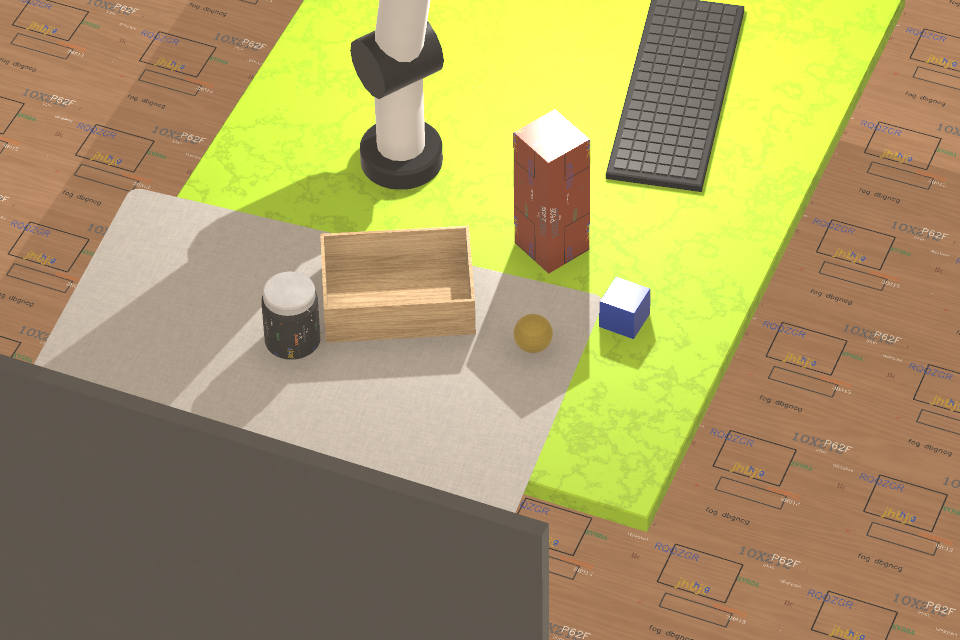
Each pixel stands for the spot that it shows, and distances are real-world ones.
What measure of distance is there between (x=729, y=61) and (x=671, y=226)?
1.022ft

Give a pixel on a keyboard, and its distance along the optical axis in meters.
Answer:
(675, 94), 5.097 meters

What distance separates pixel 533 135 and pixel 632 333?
28.4 cm

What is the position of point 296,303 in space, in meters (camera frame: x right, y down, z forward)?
(-0.232, -0.021, 4.732)

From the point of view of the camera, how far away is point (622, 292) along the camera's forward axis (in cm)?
480.3

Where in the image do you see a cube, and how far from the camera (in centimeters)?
[624,307], 478.6 centimeters

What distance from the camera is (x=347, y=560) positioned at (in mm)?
4270

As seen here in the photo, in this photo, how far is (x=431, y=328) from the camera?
4812mm

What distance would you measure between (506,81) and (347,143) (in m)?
0.245

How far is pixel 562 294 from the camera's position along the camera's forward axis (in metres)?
4.870

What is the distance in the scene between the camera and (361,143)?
5016 mm

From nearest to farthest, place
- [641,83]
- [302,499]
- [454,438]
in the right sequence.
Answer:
[302,499] → [454,438] → [641,83]

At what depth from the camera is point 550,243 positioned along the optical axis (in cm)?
485.4

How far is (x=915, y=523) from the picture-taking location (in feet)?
17.917

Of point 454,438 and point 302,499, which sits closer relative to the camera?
point 302,499

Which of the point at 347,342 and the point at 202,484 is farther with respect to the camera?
the point at 347,342

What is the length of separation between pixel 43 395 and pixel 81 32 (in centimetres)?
200.2

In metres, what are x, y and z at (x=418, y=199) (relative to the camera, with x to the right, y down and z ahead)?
(-0.082, -0.160, 4.990)

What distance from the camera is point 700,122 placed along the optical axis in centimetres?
505.5
